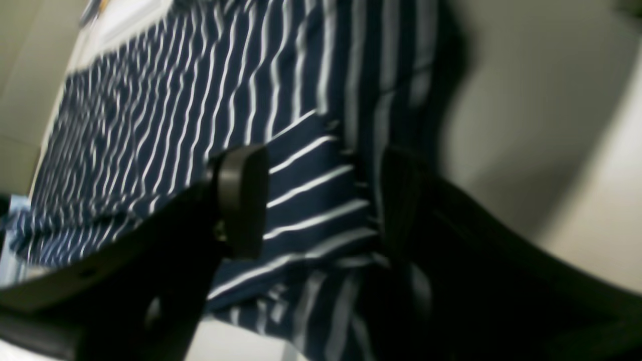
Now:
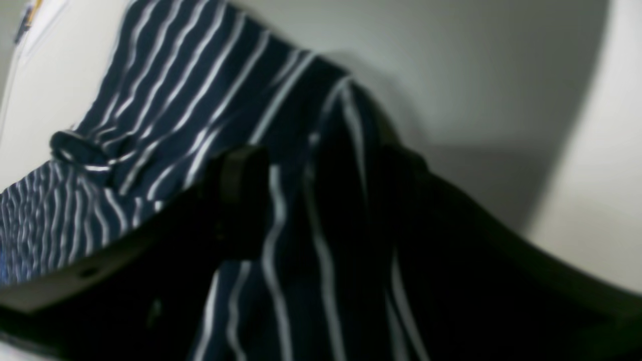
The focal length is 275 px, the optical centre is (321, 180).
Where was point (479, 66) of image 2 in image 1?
[511, 78]
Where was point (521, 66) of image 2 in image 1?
[540, 79]
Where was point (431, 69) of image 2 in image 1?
[477, 79]
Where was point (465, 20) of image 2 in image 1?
[502, 49]
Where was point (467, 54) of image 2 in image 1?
[503, 70]
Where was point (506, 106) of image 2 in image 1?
[530, 103]
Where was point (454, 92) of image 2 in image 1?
[494, 94]
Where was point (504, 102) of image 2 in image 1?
[529, 100]
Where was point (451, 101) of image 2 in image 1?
[492, 99]
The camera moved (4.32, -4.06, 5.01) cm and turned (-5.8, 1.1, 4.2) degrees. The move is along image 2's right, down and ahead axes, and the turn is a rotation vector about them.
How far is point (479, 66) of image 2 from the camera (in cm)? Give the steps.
Match in image 1: (511, 78)
Lens distortion: small
Without the rotation = (511, 78) rotated by (5.8, -1.1, -4.2) degrees = (503, 32)
Disparity in y = 32 - 66 = -34 px
Pixels from centre = 32 - 180 = -148 px
Depth = (focal length × move down - pixels from centre × move ahead) / disparity = (275 × (-4.06) - (-148) × 5.01) / (-34) = (-1116.5 - (-741.48)) / (-34) = -375.02 / (-34) = 11.0 cm
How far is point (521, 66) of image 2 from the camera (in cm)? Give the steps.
Match in image 1: (540, 79)
Lens distortion: small
Without the rotation = (540, 79) rotated by (5.8, -1.1, -4.2) degrees = (532, 31)
Disparity in y = 31 - 66 = -35 px
Pixels from centre = 31 - 180 = -149 px
Depth = (focal length × move down - pixels from centre × move ahead) / disparity = (275 × (-4.06) - (-149) × 5.01) / (-35) = (-1116.5 - (-746.49)) / (-35) = -370.01 / (-35) = 10.6 cm
